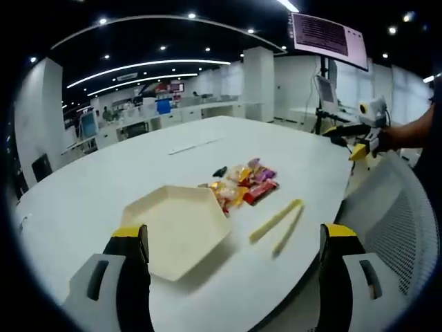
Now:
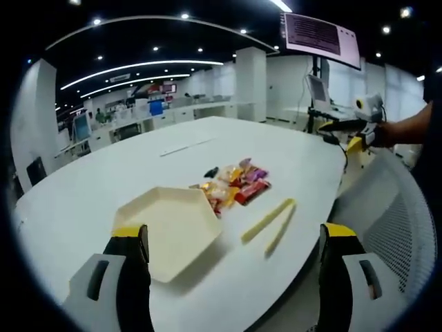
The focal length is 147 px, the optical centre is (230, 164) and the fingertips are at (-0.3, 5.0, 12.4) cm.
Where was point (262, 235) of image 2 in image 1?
[270, 235]
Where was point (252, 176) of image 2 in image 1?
[261, 176]
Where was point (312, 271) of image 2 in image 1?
[317, 271]
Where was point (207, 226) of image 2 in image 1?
[215, 226]
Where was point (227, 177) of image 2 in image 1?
[236, 177]
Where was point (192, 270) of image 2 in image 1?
[200, 269]
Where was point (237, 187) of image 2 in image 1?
[246, 186]
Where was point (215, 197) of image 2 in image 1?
[223, 196]
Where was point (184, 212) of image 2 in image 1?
[193, 211]
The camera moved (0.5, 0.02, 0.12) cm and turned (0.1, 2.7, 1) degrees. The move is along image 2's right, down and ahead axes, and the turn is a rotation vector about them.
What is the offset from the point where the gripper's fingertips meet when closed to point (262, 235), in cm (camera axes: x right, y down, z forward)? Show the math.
Same point in image 1: (270, 235)
Lens distortion: too large to triangulate
Depth by eye ≈ 22.8 cm
Right of the camera ≈ 5.5 cm
Down from the camera ≈ 12.2 cm
Offset = (right, down, depth) - fingertips = (5.5, 12.2, 22.8) - (-0.3, 5.0, 12.4) = (5.8, 7.2, 10.4) cm
Between the fingers? no
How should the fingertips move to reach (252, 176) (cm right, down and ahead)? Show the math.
Same point in image 1: (261, 176)
Lens distortion: small
Without the rotation = (261, 176) rotated by (-0.1, -2.7, -1) degrees = (254, 176)
Parallax in x = 254 - 252 = 2 px, too small to triangulate
Depth by eye ≈ 37.2 cm
Right of the camera ≈ 5.5 cm
Down from the camera ≈ 2.8 cm
Offset = (right, down, depth) - fingertips = (5.5, 2.8, 37.2) - (-0.3, 5.0, 12.4) = (5.8, -2.2, 24.8) cm
Between the fingers? no
